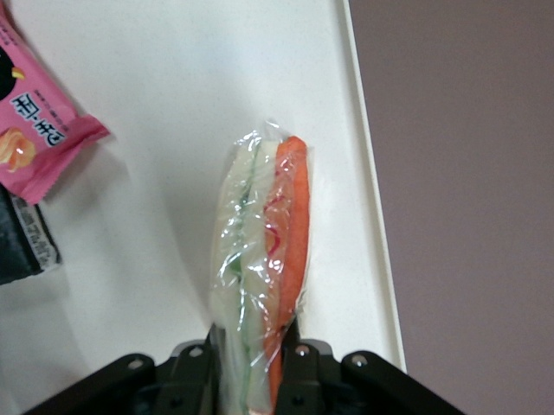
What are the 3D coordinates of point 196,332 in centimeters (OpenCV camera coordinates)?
(-5.4, 8.0, 21.3)

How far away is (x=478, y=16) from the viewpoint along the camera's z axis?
223mm

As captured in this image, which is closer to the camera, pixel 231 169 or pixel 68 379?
pixel 231 169

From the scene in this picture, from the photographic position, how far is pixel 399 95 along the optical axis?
21.9 cm

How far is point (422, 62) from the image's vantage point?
8.66 inches

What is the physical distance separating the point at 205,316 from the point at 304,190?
0.116 meters

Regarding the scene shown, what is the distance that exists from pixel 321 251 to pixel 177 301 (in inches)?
3.84

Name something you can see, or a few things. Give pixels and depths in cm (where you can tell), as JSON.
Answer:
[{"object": "clear-wrapped sandwich", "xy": [260, 259]}, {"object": "cream-beige tray", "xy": [173, 94], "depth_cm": 20.2}]

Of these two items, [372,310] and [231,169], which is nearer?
[231,169]

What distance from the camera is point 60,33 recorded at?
0.192 m

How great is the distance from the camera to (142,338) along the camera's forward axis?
0.209 metres

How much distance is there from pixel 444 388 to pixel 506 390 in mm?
49

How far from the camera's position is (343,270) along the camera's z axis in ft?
0.724

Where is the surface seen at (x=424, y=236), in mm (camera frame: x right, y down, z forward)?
(98, 20, 227)

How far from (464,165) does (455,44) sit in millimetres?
82

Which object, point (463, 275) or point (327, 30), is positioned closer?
point (327, 30)

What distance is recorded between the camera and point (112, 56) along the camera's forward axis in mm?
196

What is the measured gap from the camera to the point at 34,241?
0.181 meters
